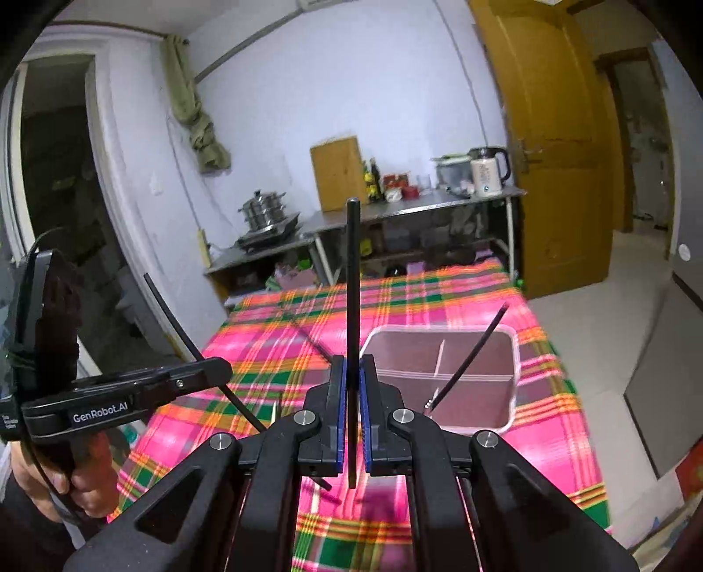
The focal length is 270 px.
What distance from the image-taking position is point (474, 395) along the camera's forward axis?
0.712 ft

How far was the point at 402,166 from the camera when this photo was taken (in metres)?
1.502

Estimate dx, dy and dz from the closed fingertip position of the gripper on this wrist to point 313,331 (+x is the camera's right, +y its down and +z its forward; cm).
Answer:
(-7.6, 3.8, 43.3)

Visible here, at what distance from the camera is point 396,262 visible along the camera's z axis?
1.660m

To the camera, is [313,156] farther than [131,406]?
Yes

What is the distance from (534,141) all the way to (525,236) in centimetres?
54.3

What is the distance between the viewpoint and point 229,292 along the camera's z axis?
1.625 m

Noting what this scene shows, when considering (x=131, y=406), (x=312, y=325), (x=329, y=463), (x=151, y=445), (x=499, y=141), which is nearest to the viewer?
(x=329, y=463)

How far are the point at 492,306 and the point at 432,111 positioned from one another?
142.9cm

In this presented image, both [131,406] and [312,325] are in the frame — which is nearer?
[131,406]

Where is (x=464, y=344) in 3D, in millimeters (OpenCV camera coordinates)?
(114, 48, 248)

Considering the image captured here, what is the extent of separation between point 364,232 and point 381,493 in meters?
1.499

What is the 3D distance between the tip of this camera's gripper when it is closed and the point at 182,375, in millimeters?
104

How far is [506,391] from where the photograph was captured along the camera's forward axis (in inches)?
7.86

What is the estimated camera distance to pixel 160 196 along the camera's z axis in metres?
1.157

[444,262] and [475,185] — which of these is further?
[444,262]

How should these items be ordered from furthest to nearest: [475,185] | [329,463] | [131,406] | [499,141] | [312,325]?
[499,141], [475,185], [312,325], [131,406], [329,463]

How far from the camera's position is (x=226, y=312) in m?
1.634

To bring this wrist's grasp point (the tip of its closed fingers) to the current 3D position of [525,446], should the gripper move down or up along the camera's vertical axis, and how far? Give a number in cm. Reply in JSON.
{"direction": "down", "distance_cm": 13.5}

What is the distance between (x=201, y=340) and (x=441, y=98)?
6.758 feet

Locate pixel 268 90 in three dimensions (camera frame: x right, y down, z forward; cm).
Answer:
(-52.1, -132.6, 133.2)

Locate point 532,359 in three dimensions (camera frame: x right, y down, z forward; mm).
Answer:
(266, 94, 321)

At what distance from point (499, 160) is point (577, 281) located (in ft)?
3.325

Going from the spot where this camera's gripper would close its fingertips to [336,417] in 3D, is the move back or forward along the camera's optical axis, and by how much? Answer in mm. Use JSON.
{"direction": "back", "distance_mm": 51}

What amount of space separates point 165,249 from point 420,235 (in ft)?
4.839

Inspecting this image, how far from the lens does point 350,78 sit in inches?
49.91

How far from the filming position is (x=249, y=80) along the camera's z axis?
1290 millimetres
